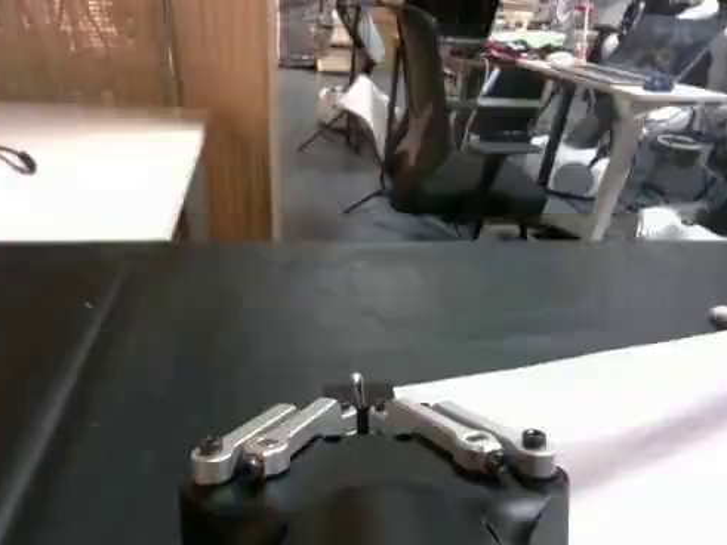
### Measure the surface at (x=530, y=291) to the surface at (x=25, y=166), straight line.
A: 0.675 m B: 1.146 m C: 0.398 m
A

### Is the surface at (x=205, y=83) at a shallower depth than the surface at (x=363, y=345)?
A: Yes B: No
B

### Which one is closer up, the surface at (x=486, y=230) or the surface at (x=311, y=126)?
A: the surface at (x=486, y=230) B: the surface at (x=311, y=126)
A

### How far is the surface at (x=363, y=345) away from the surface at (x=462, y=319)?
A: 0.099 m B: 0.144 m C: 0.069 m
A

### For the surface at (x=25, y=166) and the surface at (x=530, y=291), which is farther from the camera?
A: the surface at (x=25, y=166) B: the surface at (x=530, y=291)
A

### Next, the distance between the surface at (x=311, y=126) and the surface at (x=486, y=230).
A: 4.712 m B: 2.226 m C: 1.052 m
B

